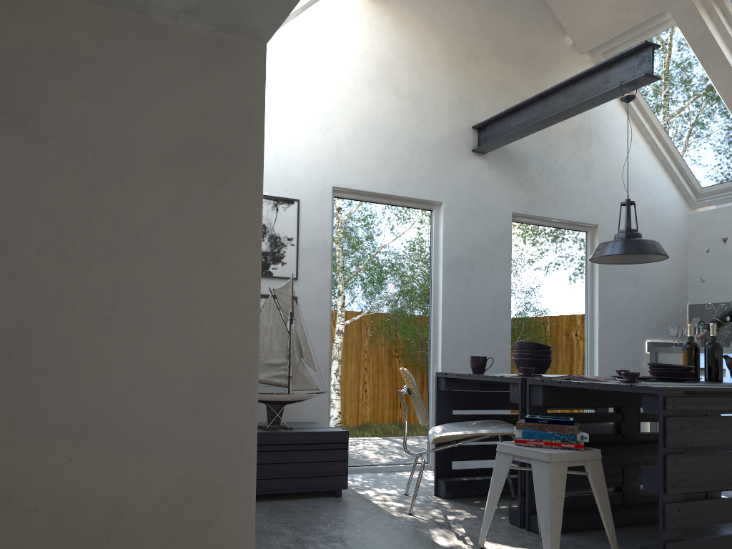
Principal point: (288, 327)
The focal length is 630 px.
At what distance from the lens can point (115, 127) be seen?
90.1 inches

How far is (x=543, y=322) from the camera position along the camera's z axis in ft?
17.9

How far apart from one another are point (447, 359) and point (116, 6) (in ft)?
11.7

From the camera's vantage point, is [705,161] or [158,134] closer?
[158,134]

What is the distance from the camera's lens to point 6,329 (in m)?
2.13

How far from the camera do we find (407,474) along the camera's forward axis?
4710 millimetres

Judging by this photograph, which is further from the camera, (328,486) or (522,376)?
(328,486)

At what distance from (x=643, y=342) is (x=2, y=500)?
18.5ft

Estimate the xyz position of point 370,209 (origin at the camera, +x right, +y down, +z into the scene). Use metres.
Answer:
(0.64, -0.92, 4.85)

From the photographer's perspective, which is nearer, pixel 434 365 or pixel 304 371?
pixel 304 371

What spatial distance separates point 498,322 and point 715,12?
281cm

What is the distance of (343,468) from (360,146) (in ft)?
7.89

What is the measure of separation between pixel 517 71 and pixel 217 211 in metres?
4.04

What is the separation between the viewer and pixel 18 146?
216 centimetres

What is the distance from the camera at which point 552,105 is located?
440cm

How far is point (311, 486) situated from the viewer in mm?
3804

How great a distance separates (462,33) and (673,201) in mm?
2700

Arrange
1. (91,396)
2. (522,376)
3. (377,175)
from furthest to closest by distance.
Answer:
(377,175) → (522,376) → (91,396)

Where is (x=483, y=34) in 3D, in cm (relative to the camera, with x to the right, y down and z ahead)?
(164, -244, 520)

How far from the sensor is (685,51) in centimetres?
516

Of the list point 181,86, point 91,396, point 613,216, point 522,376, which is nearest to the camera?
point 91,396

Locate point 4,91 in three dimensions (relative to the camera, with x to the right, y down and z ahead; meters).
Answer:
(-0.97, -0.82, 2.15)

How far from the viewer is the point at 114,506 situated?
7.38ft
